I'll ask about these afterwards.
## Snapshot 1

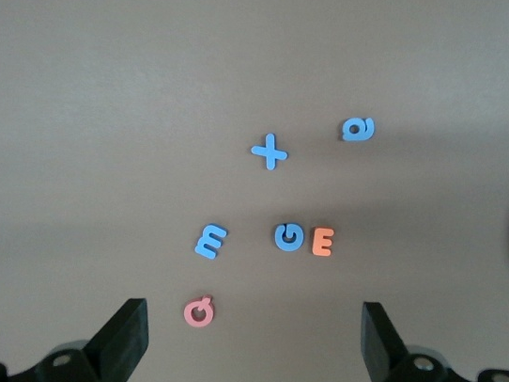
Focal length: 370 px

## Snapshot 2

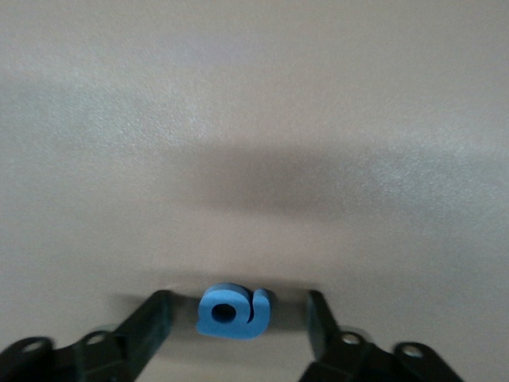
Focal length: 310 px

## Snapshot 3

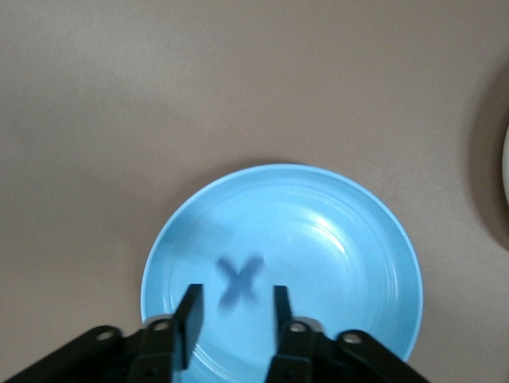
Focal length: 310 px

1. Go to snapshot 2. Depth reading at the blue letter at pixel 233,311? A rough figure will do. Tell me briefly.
Somewhere near 0.15 m.
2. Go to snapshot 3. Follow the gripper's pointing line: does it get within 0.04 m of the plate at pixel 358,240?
No.
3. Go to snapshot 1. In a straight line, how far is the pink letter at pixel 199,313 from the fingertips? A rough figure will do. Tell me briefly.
0.28 m from the fingertips.
